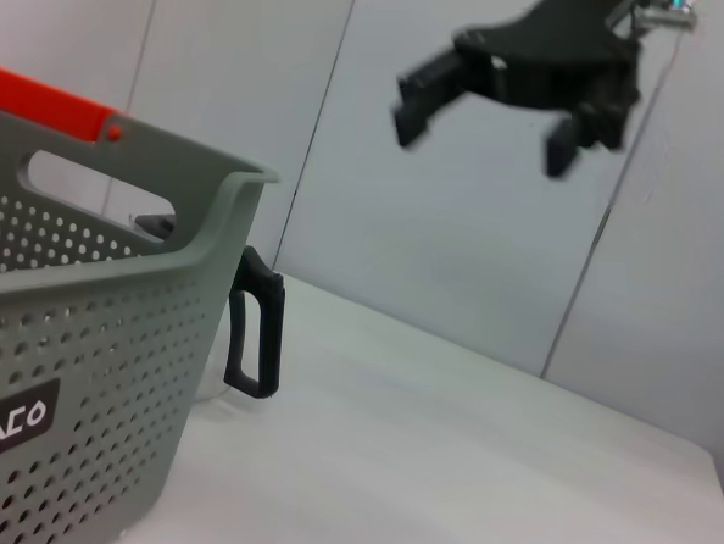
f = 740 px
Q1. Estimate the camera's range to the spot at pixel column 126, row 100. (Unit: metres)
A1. Roughly 0.629 m.

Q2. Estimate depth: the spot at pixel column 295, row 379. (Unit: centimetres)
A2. About 64.0 cm from the camera.

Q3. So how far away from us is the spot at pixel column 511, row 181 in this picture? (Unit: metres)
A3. It's 0.882 m away.

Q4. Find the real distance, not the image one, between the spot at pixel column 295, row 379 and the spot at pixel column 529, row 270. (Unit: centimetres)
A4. Roughly 36.6 cm.

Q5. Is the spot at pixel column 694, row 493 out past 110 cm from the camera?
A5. no

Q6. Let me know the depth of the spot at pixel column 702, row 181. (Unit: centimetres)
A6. The spot at pixel column 702, row 181 sits about 81.6 cm away.

